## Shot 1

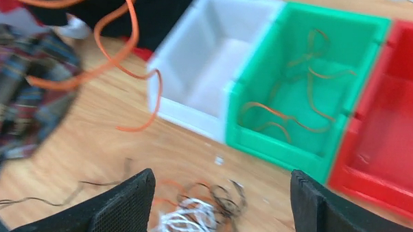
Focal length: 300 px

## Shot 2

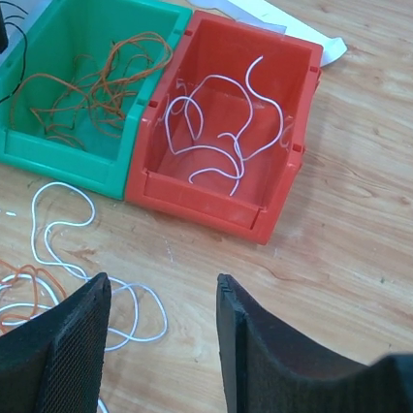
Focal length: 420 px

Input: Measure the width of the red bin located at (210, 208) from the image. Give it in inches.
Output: 4.8 inches.
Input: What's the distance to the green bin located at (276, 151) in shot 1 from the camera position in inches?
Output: 12.2 inches.
